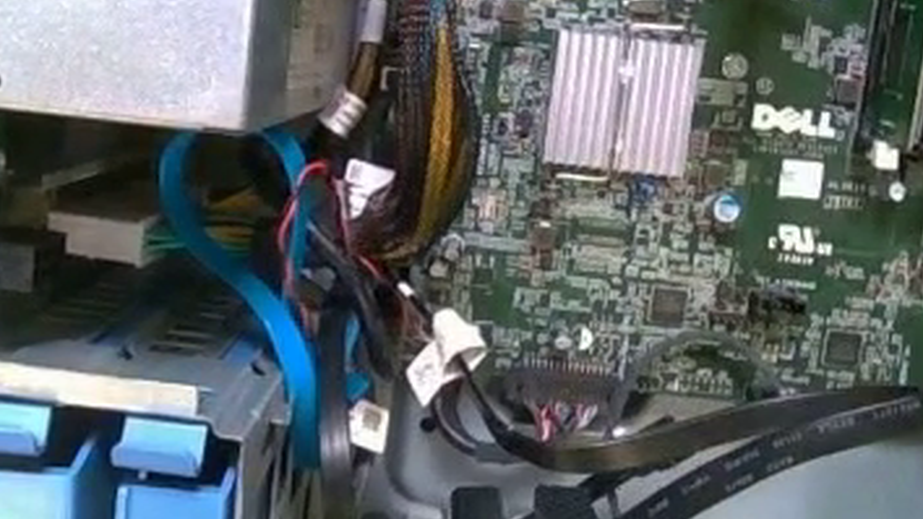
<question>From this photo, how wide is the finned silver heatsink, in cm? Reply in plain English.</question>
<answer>It's about 4.3 cm across.</answer>
